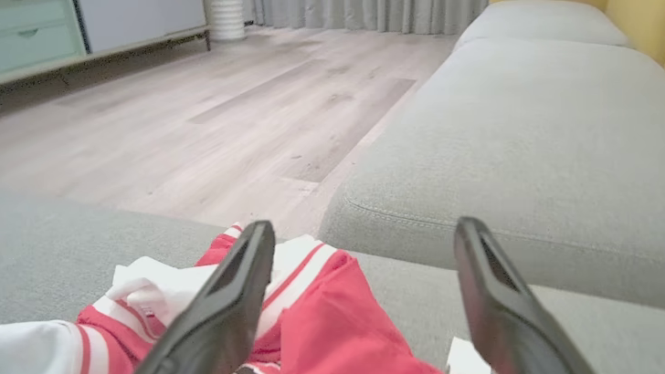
**Given the garment at (x=357, y=370) and the point at (x=342, y=115), return the one closer to the camera.**
The garment at (x=357, y=370).

**camera to the point at (x=434, y=47) distance pls
Measure in metres.**
2.895 metres.

**How far away from the viewer does the point at (x=210, y=211) sit in metres?**
1.182 metres.

